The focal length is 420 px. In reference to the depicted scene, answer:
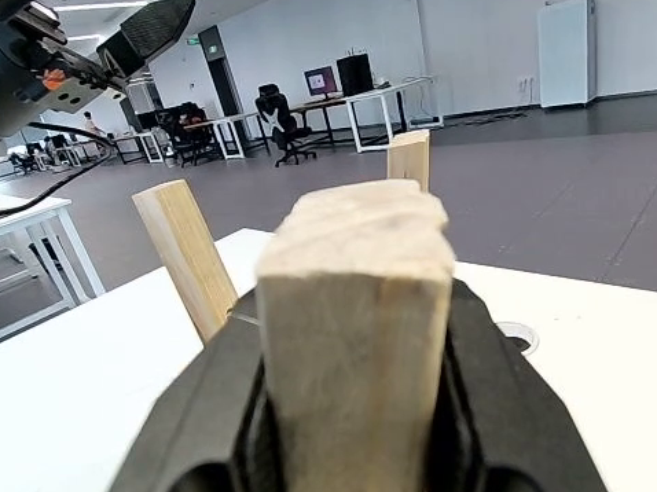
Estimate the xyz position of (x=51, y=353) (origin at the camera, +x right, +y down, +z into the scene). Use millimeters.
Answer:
(-377, 148, 608)

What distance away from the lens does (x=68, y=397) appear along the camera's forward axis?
495mm

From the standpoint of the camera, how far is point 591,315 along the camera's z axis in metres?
0.384

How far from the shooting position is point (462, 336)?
0.067 metres

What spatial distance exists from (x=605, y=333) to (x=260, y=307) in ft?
1.321

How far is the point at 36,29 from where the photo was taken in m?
0.240

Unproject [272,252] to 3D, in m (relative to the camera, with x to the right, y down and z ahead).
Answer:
(-0.008, 0.001, 0.062)

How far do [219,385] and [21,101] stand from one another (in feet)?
0.888

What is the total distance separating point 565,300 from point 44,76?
462 millimetres

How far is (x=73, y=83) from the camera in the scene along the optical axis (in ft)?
0.846

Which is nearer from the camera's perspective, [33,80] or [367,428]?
[367,428]

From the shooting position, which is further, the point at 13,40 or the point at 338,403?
the point at 13,40

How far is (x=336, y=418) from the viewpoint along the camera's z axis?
6.2cm

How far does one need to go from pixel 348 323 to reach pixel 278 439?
2.2 centimetres

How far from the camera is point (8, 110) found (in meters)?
0.257

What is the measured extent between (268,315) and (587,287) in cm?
46.1

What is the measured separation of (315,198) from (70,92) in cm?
24.7

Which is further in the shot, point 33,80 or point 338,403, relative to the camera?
point 33,80

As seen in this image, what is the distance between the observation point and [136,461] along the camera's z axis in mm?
56

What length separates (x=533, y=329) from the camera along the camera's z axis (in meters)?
0.389

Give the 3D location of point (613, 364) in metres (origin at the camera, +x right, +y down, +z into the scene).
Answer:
(0.235, 0.098, 0.325)
